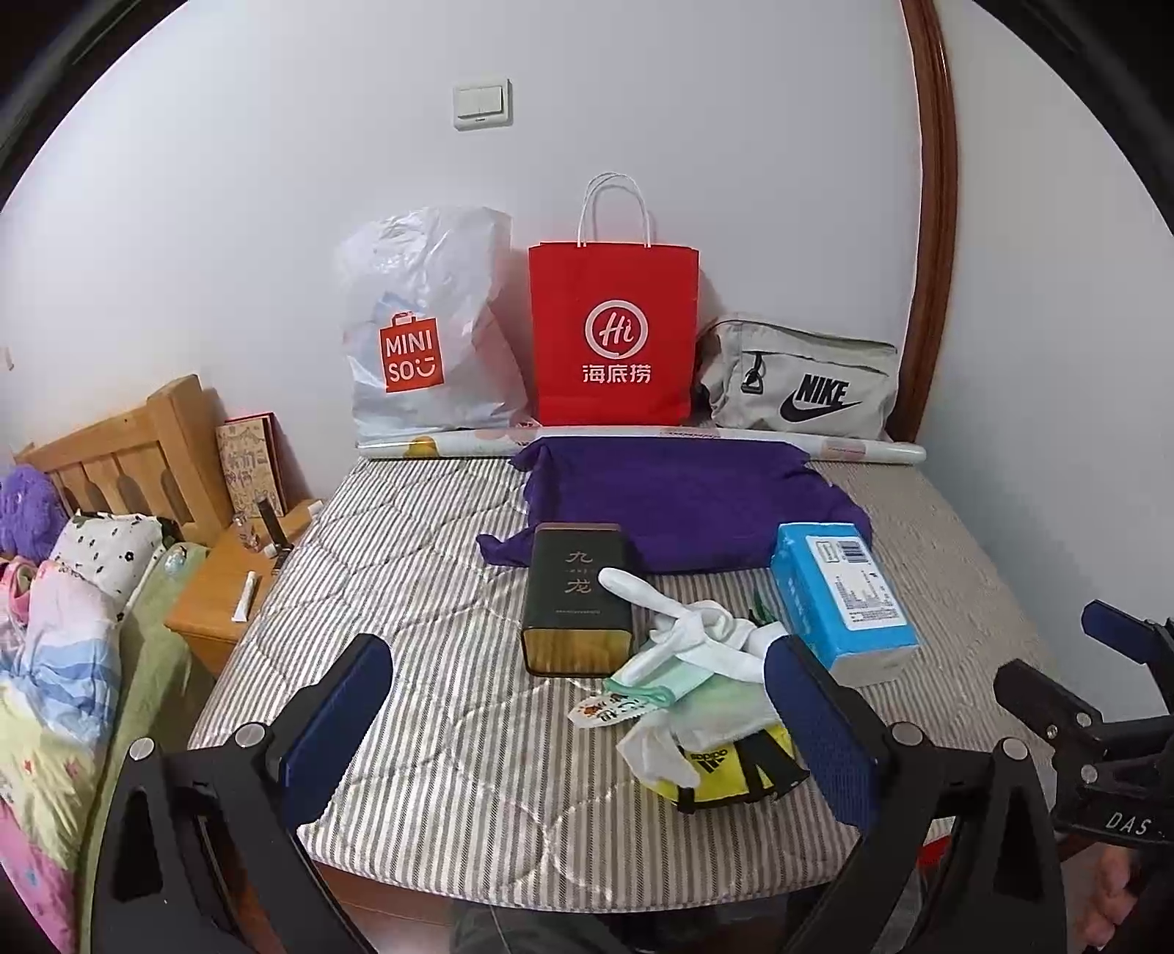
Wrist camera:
In the depth comparison of the dark tea tin seen at (577, 599) and the purple cloth seen at (683, 507), the closer one is the dark tea tin.
In this photo, of the blue tissue pack seen at (844, 595) and the red paper bag seen at (613, 331), the one closer to the camera is the blue tissue pack.
Of the white Miniso plastic bag seen at (426, 331) and the wooden nightstand seen at (221, 588), the one in front from the camera's view is the white Miniso plastic bag.
